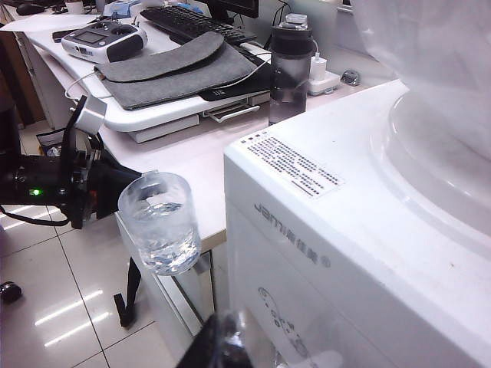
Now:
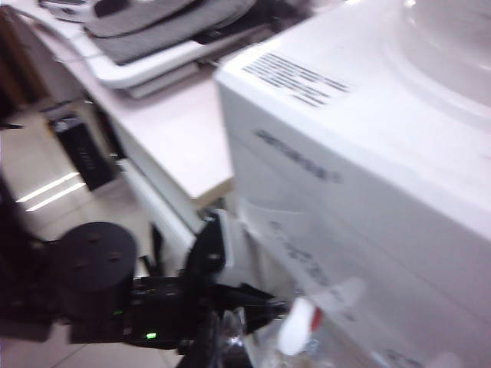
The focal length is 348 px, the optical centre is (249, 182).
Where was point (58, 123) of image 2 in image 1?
[51, 149]
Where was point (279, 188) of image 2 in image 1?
[270, 259]
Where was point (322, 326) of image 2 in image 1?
out of view
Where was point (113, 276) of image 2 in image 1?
moved
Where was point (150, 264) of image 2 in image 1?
[125, 305]
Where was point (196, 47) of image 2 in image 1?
[201, 103]
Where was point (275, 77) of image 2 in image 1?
[276, 161]
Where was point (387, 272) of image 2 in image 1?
[362, 353]
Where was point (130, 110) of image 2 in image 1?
[131, 152]
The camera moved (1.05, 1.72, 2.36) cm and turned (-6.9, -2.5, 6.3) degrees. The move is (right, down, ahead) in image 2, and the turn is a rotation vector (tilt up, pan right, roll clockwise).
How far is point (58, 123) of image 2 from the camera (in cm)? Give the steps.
Match in image 1: (51, 149)
Lens distortion: small
Corrected for the turn = (51, 149) rotated by (6.9, 2.5, -6.3) degrees = (63, 129)
Parallax in y = 129 - 123 = 6 px, too small to triangulate
Depth ~ 138.0 cm
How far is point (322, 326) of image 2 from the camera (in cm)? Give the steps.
Match in image 1: out of view, so can't triangulate
Depth ~ 29.7 cm
